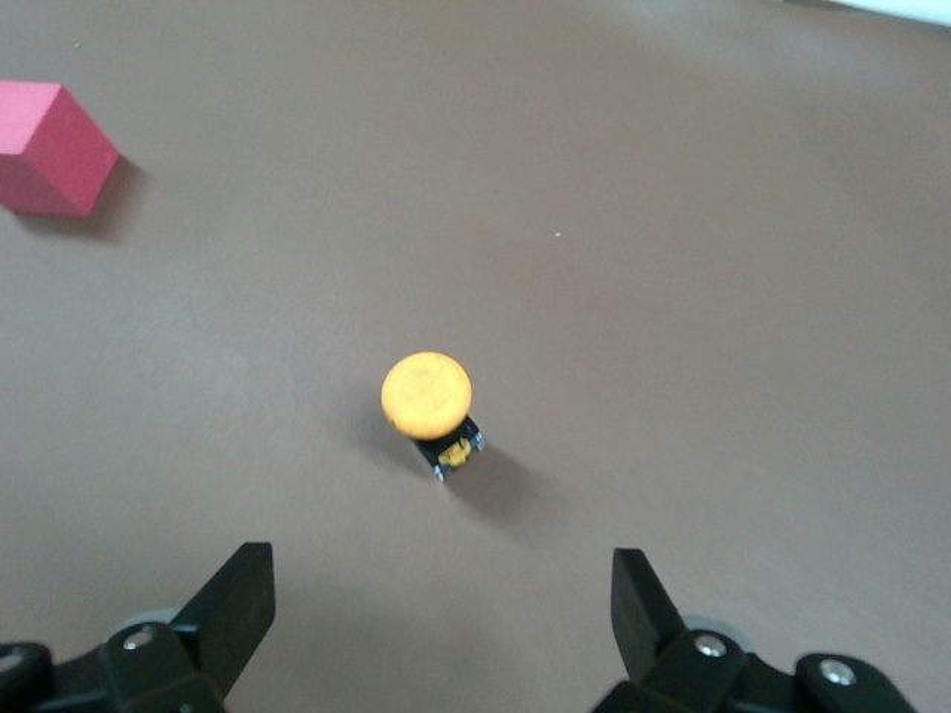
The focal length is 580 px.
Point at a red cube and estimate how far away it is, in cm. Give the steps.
Pixel: (52, 149)
Edge pixels: (60, 85), (60, 216)
Size in pixels = 216 - 85 = 131 px
True size: about 8.1 cm
Depth = focal length * true size / size in pixels = 580 * 8.1 / 131 = 35.9 cm
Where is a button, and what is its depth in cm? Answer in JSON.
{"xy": [428, 395], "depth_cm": 23.9}
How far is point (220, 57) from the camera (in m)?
0.446
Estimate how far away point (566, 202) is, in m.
0.365
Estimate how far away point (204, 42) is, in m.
0.455
